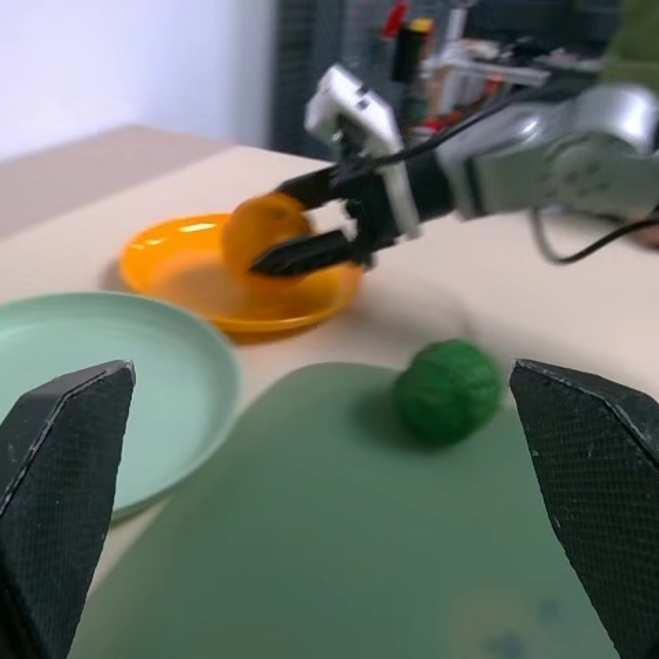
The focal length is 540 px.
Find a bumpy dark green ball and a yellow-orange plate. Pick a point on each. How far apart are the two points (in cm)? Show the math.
Bumpy dark green ball: pixel (448, 391), depth ≈ 27.9 cm
Yellow-orange plate: pixel (170, 261), depth ≈ 47.3 cm
Difference in the image plane ≈ 20.2 cm
Depth difference = 47.3 - 27.9 = 19.4 cm
Straight-line distance = sqrt(difference in the image plane^2 + depth difference^2) = sqrt(20.2^2 + 19.4^2) = 28.0 cm
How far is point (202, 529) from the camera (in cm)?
24.7
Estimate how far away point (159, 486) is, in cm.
25.5
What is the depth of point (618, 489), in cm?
7.1
